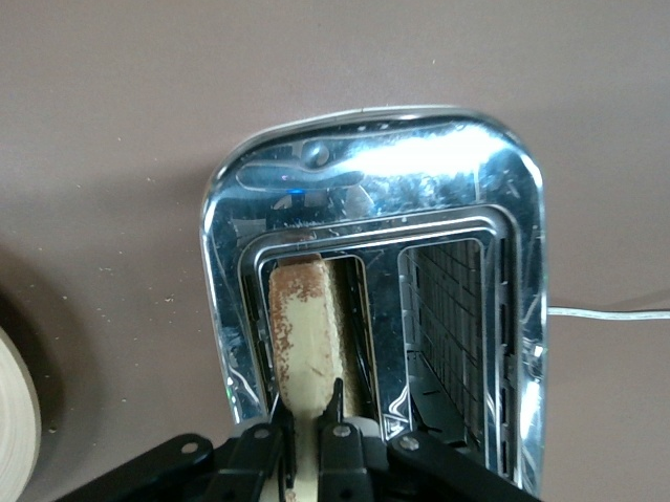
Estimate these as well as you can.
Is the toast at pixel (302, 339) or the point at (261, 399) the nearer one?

The toast at pixel (302, 339)

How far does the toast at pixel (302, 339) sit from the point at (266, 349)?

46mm

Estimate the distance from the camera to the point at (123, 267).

345mm

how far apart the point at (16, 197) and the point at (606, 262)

520mm

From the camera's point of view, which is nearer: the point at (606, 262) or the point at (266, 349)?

The point at (266, 349)

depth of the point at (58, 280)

343mm

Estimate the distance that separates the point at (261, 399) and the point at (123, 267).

223mm

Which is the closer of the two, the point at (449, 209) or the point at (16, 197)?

The point at (449, 209)

